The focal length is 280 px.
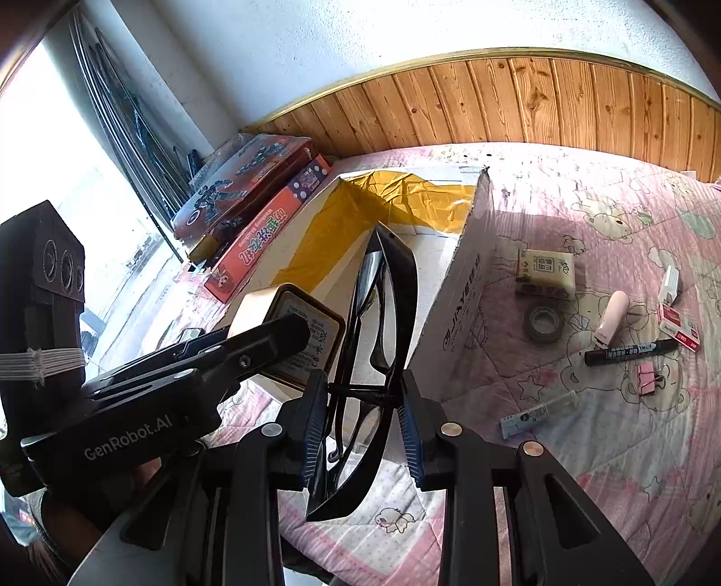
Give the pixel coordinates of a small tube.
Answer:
[536, 415]

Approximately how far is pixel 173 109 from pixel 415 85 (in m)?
0.818

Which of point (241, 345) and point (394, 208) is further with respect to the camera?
point (394, 208)

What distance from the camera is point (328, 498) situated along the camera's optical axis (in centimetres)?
10.3

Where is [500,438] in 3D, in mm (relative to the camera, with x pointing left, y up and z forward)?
(-126, -119, 205)

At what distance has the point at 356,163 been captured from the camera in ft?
2.235

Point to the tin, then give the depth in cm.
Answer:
(321, 336), 14.8 cm

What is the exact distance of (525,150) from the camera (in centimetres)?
43.7

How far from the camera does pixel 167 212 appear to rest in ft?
2.768

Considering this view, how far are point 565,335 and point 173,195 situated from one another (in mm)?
1234

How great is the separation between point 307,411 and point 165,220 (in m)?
1.114

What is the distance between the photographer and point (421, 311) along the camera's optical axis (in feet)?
1.063

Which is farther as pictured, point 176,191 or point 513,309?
point 176,191

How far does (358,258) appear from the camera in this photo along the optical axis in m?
0.434

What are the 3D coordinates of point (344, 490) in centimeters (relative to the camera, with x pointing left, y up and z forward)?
(0.7, -8.2, 10.3)

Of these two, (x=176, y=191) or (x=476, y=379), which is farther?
(x=176, y=191)

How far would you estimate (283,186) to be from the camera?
0.636 m

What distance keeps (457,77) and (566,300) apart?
0.508 m

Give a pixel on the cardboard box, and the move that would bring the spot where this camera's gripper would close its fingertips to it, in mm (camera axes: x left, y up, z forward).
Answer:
[455, 289], offset (-75, 50, 82)

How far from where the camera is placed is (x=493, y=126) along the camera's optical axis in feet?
1.565

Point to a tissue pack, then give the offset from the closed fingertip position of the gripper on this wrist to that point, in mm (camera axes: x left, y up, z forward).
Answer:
(545, 268), offset (-205, 78, 128)
